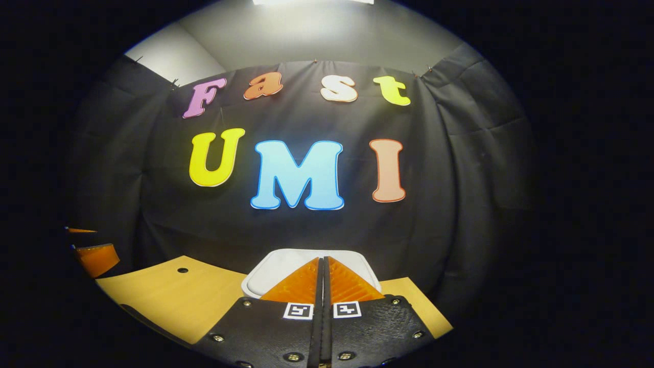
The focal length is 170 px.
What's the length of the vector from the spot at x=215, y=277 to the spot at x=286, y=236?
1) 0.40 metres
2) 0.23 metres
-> 1
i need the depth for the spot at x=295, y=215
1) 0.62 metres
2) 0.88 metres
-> 1
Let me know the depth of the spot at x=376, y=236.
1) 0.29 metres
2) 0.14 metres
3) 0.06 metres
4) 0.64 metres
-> 4
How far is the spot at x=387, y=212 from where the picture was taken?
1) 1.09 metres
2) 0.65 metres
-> 2
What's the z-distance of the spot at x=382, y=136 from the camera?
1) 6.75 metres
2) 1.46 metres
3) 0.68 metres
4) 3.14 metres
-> 3
